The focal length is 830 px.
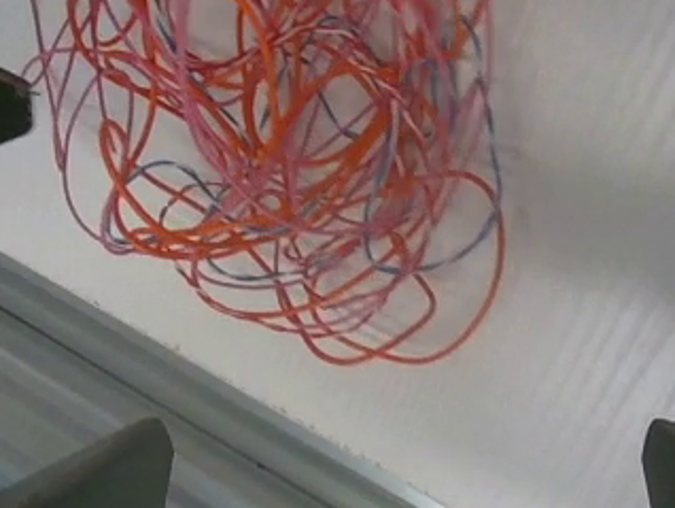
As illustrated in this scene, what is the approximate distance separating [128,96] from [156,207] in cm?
3.6

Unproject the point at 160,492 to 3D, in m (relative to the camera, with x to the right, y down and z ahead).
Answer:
(-0.031, 0.042, 0.146)

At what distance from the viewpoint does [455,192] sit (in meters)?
0.232

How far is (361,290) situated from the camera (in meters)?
0.252

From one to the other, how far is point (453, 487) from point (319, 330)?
0.065 m

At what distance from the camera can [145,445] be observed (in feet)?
0.455

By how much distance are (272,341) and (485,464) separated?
80 mm

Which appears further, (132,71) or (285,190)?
(132,71)

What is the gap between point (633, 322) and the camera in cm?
21.3

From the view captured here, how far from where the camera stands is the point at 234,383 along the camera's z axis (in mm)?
282

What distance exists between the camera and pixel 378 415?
0.257 metres

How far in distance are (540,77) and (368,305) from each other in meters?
0.083

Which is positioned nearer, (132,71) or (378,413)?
(378,413)

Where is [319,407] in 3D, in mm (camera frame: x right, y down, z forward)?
(-5, 50, 267)

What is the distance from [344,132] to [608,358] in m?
0.098

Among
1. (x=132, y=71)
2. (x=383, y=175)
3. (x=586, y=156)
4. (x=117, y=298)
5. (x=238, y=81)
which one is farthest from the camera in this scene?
(x=117, y=298)

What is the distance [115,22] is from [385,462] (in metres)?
0.163

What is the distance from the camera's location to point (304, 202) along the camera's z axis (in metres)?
0.245

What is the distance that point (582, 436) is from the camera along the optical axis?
0.739 feet

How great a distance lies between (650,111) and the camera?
0.203 meters

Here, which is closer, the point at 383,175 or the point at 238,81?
the point at 383,175

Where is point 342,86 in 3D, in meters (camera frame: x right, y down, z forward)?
(0.003, -0.047, 0.244)

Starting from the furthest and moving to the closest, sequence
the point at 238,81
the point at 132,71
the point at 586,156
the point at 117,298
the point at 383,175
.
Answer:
the point at 117,298, the point at 132,71, the point at 238,81, the point at 383,175, the point at 586,156
